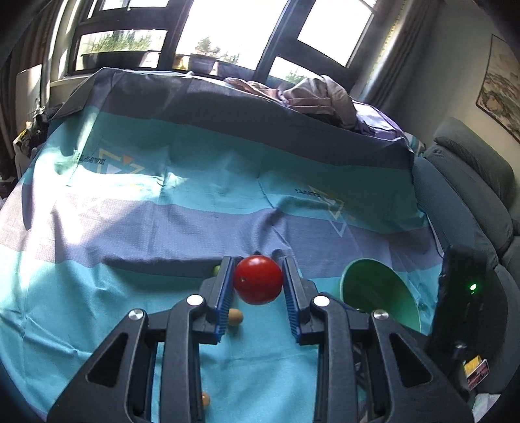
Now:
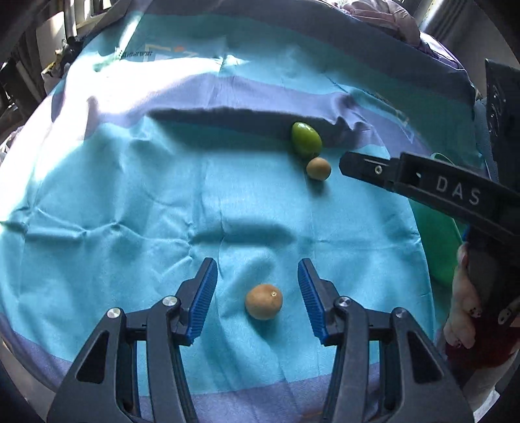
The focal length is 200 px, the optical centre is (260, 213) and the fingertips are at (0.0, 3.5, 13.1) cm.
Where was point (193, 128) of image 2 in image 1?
[137, 274]
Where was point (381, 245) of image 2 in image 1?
[291, 354]
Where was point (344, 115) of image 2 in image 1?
[263, 243]
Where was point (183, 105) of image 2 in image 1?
[128, 251]
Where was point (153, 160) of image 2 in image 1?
[112, 304]
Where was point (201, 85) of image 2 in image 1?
[142, 220]
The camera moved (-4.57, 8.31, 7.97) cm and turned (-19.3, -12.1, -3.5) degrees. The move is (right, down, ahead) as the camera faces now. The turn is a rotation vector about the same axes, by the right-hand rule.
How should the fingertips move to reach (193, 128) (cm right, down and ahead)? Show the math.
Same point in image 1: (137, 274)
Lens distortion: too large to triangulate
Depth ≈ 19.3 cm
Right of the camera ≈ -7.3 cm
Down from the camera ≈ -9.1 cm
Offset = (right, down, depth) − fingertips = (-7.3, -9.1, 19.3) − (0.0, 3.5, 13.1) = (-7.3, -12.6, 6.2) cm
Between the fingers? no
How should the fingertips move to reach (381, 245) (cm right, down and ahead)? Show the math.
Same point in image 1: (291, 354)
Lens distortion: too large to triangulate
Depth ≈ 18.9 cm
Right of the camera ≈ 13.3 cm
Down from the camera ≈ 3.5 cm
Offset = (right, down, depth) − fingertips = (13.3, 3.5, 18.9) − (0.0, 3.5, 13.1) = (13.3, 0.0, 5.8) cm
Between the fingers? no
